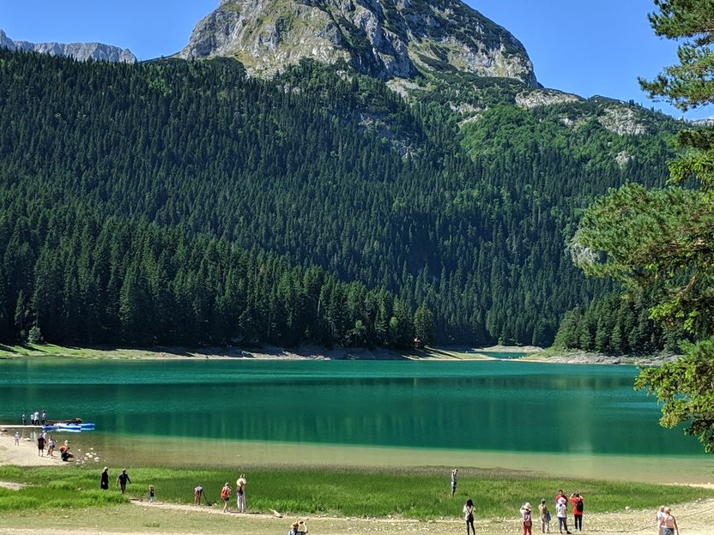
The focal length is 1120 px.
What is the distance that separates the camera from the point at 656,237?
53.0 feet

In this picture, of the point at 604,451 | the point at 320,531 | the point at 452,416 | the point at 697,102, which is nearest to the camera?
the point at 697,102

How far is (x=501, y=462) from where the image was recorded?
5337 centimetres

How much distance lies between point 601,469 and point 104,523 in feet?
84.9

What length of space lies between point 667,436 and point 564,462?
48.5 ft

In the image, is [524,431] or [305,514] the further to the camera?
[524,431]

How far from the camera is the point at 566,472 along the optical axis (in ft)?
162

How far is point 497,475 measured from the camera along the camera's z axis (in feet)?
158

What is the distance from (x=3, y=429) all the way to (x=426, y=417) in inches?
1087

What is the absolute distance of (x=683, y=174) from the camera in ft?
55.5

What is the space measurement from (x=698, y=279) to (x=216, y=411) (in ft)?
208

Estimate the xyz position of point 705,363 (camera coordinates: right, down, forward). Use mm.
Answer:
(4890, 1340, 15370)

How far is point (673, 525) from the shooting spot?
27301 mm

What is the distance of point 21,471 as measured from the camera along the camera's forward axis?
46.0 meters

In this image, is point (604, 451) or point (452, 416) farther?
point (452, 416)

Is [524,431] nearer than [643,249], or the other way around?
[643,249]

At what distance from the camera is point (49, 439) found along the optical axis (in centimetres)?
5335

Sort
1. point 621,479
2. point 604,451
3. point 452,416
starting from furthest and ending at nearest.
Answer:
point 452,416 → point 604,451 → point 621,479

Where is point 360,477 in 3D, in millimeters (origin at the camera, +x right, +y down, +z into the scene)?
(198, 8695, 46319)

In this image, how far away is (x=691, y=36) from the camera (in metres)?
16.7

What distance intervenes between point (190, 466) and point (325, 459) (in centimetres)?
693

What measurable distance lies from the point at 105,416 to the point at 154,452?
19118 mm

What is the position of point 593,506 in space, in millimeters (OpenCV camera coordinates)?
(8450, 8525, 39381)
